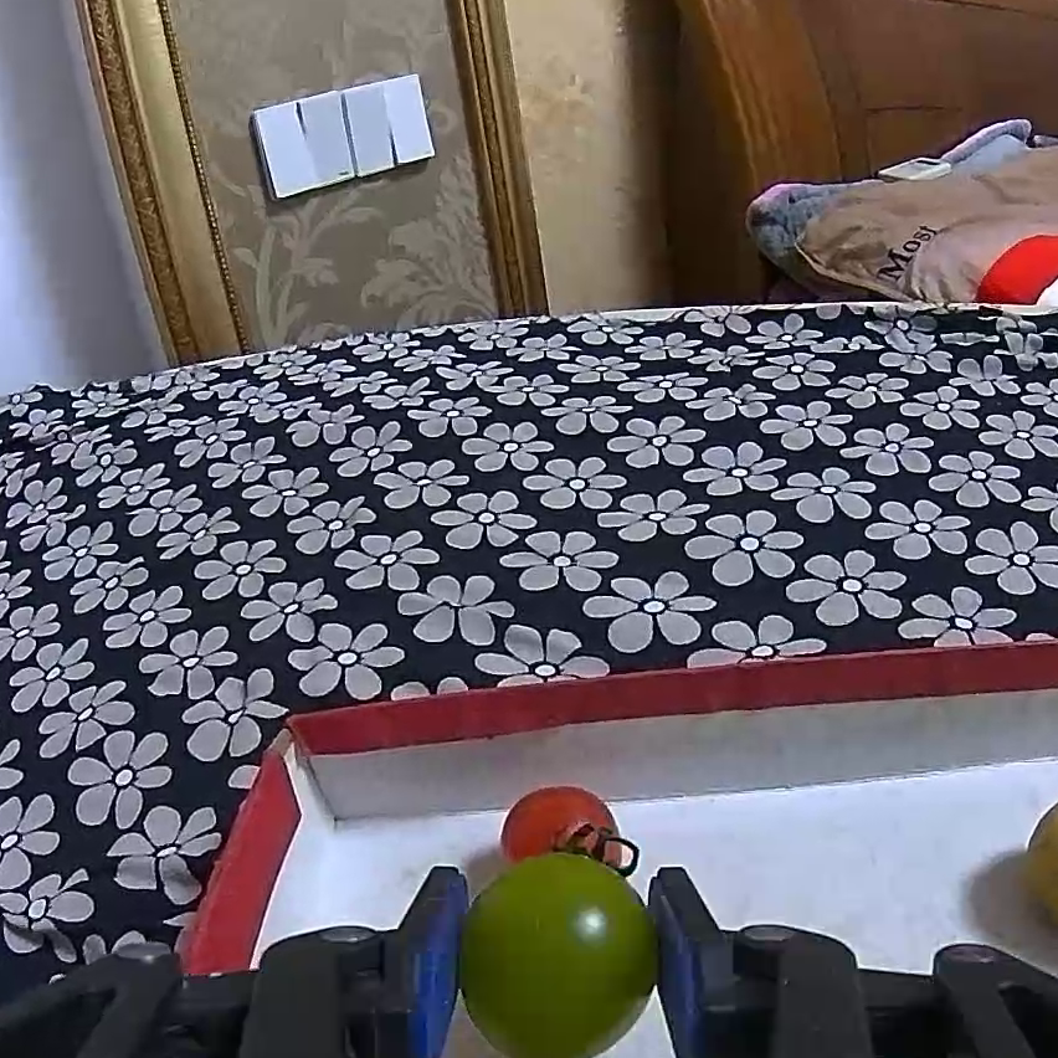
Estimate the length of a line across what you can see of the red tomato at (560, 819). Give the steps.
Physical span ≈ 2.2 cm
Edges: (502, 829), (609, 811)
Apparent span = sqrt((609 - 502)^2 + (829 - 811)^2) = 109 px
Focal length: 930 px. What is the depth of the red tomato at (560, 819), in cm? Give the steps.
Distance = focal length * physical span / apparent span = 930 * 2.2 / 109 = 18.8 cm
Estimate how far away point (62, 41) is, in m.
0.620
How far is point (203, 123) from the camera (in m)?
0.676
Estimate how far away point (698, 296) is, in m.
1.098
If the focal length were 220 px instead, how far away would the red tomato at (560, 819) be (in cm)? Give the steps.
Distance = focal length * physical span / apparent span = 220 * 2.2 / 109 = 4.4 cm
